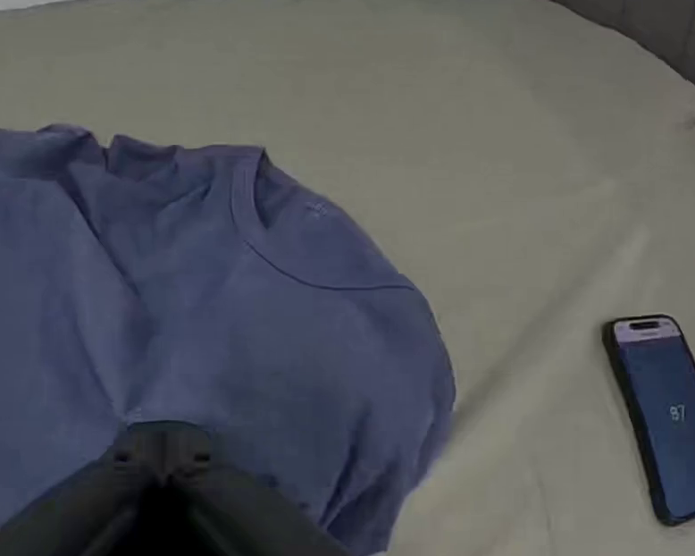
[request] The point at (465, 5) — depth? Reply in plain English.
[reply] It's 83.5cm away.
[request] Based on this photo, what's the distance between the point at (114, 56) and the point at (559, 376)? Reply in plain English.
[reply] approx 61.7cm
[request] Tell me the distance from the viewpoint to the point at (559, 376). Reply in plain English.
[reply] Close to 32.1cm.
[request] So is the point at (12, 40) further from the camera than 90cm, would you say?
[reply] No.
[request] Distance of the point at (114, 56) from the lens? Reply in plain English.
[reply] Somewhere near 57.3cm.
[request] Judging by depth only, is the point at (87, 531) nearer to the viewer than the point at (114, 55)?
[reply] Yes.
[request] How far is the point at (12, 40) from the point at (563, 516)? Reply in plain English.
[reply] About 89.5cm.
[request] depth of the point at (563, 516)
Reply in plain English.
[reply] Around 25.8cm.
